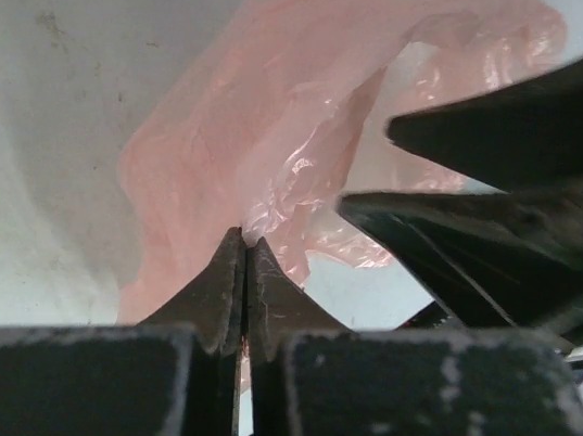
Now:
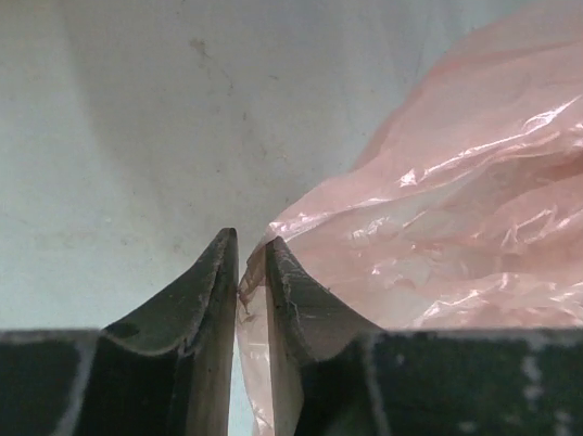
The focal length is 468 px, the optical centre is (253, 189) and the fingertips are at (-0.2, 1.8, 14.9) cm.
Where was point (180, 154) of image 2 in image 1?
[42, 156]
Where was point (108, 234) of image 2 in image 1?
out of view
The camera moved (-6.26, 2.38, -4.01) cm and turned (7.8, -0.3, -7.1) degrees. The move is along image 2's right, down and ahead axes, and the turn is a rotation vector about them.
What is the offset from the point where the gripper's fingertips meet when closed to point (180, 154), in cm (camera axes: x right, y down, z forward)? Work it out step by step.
Same point in image 1: (42, 156)
Lens distortion: small
Without the rotation = (42, 156) rotated by (-7.8, 0.3, 7.1) degrees = (48, 194)
Disparity in x = 48 - 180 = -132 px
Pixels from centre = 48 - 253 = -205 px
Depth = (focal length * move right - pixels from centre * move ahead) / disparity = (468 * (-6.26) - (-205) * (-4.01)) / (-132) = (-2929.68 - 822.05) / (-132) = -3751.73 / (-132) = 28.4 cm
Right of the camera = (x - centre x) * depth / focal length = (180 - 253) * 28.4 / 468 = -4.4 cm
Down from the camera = (y - centre y) * depth / focal length = (154 - 189) * 28.4 / 468 = -2.1 cm
Offset = (right, down, depth) - fingertips = (-4.4, -2.1, 28.4) - (-0.2, 1.8, 14.9) = (-4.2, -3.9, 13.5) cm
If I closed now, would that point be between the fingertips? no
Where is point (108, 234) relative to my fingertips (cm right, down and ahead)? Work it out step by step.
Same point in image 1: out of view, so can't triangulate
Depth by eye ≈ 25.7 cm
Right of the camera = (x - centre x) * depth / focal length = (108 - 253) * 25.7 / 468 = -8.0 cm
Down from the camera = (y - centre y) * depth / focal length = (234 - 189) * 25.7 / 468 = 2.5 cm
Offset = (right, down, depth) - fingertips = (-8.0, 2.5, 25.7) - (-0.2, 1.8, 14.9) = (-7.8, 0.7, 10.8) cm
If I closed now, would that point be between the fingertips? no
